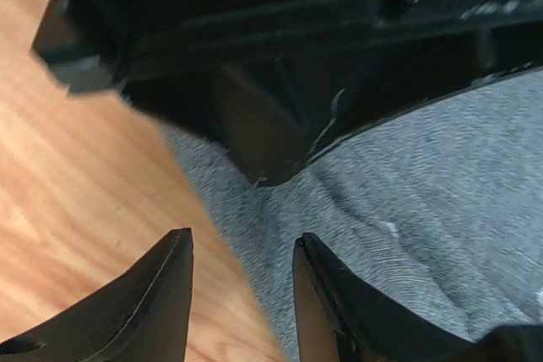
1. How far forward, along the gripper's axis, is the cloth located at (469, 200) from the tips of the jaws, in centimeters? Round it. Answer in JSON.
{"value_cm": 5}
2. what sideways move puts the gripper in line with the cloth located at (469, 200), in centimeters? Round it. Answer in JSON. Positive means left.
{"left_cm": -9}
